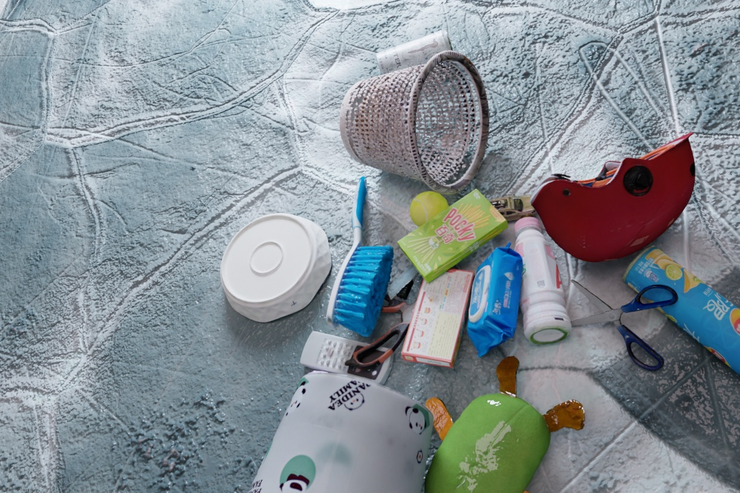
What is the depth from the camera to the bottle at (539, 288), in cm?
93.8
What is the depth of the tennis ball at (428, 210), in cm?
104.0
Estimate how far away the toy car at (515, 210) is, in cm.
102.2
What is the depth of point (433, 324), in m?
0.932
